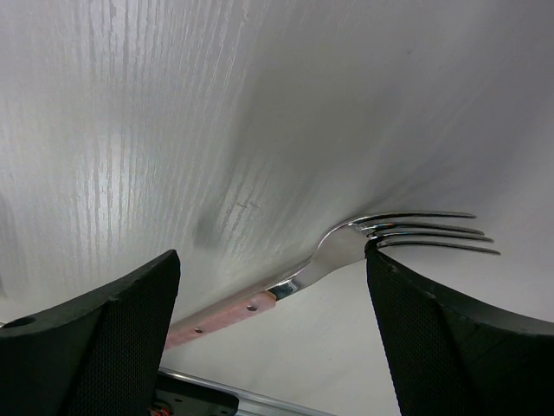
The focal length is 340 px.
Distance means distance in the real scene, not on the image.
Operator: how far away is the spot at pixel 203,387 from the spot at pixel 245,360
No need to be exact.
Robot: 7 cm
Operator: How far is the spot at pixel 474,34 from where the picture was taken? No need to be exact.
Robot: 9 cm
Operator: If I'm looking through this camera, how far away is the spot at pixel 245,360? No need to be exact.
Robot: 24 cm
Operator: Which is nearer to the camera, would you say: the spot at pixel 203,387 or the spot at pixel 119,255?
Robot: the spot at pixel 119,255
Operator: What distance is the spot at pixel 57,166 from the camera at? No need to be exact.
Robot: 14 cm
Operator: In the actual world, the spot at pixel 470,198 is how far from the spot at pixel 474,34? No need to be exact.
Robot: 6 cm
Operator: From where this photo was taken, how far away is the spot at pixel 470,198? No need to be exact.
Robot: 12 cm
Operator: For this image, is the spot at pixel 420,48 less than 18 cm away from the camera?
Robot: yes
